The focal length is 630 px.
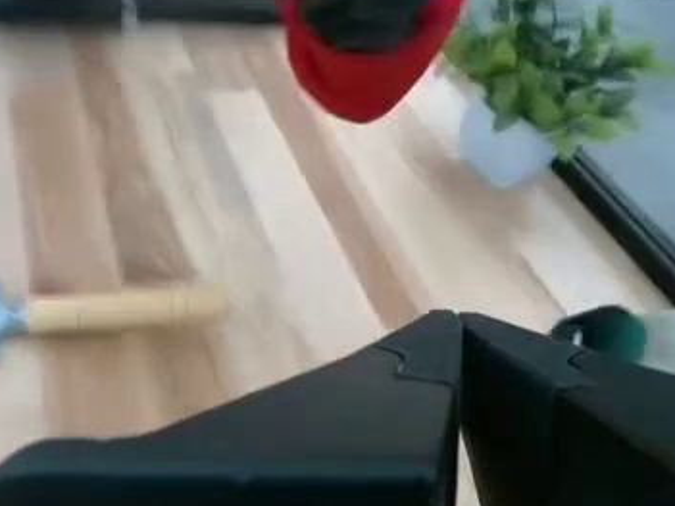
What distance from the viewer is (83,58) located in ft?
1.60

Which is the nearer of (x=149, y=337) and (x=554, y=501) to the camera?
(x=554, y=501)

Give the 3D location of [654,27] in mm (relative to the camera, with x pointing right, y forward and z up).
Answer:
(1961, 3642, 1392)

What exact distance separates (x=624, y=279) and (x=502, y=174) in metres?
0.12

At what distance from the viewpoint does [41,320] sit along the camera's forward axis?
31.3 centimetres

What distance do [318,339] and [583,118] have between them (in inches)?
8.72

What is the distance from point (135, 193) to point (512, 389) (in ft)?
1.18

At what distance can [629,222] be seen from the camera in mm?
468

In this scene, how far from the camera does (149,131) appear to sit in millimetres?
444

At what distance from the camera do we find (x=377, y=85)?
227 mm

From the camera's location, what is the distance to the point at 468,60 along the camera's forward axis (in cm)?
42.6

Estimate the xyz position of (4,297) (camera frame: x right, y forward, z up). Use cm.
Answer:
(-16.4, 32.9, -2.2)

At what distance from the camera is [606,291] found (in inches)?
17.01

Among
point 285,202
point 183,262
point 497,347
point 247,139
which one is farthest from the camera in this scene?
point 247,139

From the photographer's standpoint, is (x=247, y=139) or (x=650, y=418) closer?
(x=650, y=418)

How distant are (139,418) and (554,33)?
1.155ft

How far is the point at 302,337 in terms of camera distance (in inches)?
13.74

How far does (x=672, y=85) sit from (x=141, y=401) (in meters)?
3.48

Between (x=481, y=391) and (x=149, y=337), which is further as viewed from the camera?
(x=149, y=337)

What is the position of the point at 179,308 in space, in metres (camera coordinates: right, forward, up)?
(-0.082, 0.340, -0.029)

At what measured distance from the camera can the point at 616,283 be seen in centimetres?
43.9

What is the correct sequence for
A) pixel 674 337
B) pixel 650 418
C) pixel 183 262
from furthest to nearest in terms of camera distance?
1. pixel 183 262
2. pixel 674 337
3. pixel 650 418

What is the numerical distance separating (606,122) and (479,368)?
350 millimetres
